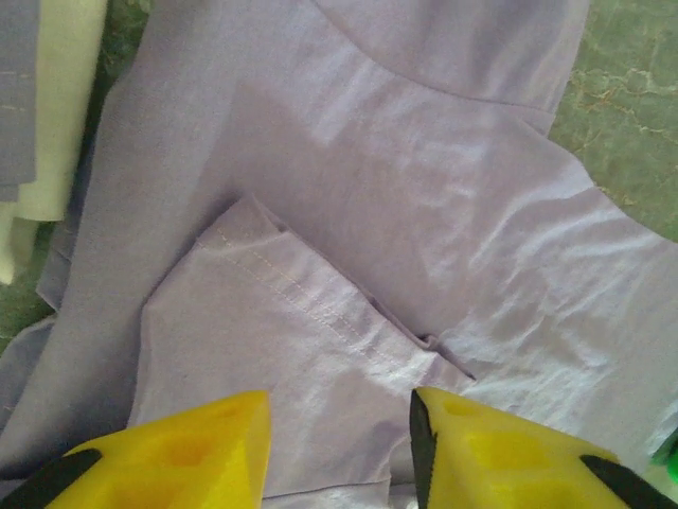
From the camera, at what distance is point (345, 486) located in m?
0.23

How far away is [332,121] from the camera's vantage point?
151 millimetres

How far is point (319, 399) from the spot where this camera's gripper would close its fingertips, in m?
0.12

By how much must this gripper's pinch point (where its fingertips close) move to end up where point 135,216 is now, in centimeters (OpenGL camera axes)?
(-6.6, 4.7, -4.2)

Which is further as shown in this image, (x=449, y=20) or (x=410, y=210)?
(x=410, y=210)

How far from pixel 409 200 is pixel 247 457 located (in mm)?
129

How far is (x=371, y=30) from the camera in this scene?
14.4 cm

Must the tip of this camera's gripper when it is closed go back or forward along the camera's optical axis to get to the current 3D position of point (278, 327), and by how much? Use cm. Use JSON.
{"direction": "forward", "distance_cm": 8.3}

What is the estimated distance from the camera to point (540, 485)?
5.7 cm

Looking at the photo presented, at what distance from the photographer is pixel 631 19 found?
19.2 centimetres

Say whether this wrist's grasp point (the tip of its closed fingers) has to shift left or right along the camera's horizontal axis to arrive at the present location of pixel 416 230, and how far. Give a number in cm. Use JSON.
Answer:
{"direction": "right", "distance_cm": 3.6}

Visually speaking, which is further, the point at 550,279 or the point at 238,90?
the point at 550,279

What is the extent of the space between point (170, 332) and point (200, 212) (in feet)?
0.16

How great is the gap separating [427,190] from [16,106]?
0.471 feet

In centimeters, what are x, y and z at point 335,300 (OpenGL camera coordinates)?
(0.1, -2.0, -18.2)

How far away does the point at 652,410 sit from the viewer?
0.40m

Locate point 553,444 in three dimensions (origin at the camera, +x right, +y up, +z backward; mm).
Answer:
(35, -30, -65)

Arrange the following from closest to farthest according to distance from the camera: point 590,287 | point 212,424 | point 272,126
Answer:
point 212,424 → point 272,126 → point 590,287

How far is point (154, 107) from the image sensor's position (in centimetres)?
12.5

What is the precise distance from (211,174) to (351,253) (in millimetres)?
66

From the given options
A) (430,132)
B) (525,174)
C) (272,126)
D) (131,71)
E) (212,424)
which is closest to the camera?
(212,424)

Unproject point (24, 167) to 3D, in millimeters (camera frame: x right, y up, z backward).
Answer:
(-63, 18, -85)

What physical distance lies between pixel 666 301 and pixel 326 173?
0.31 metres

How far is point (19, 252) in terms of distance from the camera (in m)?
0.11

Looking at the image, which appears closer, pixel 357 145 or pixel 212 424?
pixel 212 424

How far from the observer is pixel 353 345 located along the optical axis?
0.651 feet

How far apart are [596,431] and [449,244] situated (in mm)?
284
